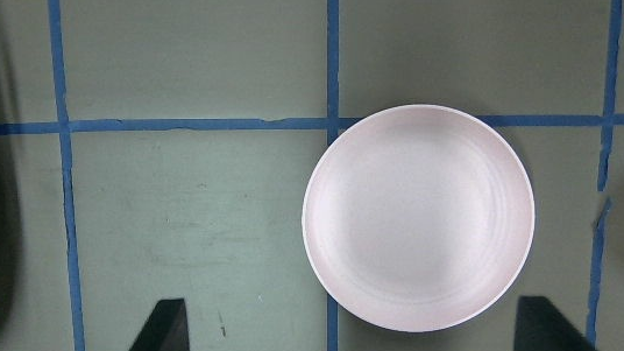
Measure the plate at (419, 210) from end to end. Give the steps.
Physical size ≈ 19.4 cm
Edge pixels: (302, 218), (533, 218)
Apparent size = 533 − 302 = 231 px
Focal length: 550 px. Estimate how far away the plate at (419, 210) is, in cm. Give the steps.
Distance from the camera = focal length × physical size / apparent size = 550 × 19.4 / 231 = 46.2 cm
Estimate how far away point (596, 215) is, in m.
0.48
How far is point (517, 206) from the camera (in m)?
0.46
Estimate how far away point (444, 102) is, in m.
0.47
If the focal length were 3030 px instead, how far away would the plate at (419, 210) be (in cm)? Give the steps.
Distance from the camera = focal length × physical size / apparent size = 3030 × 19.4 / 231 = 254.5 cm
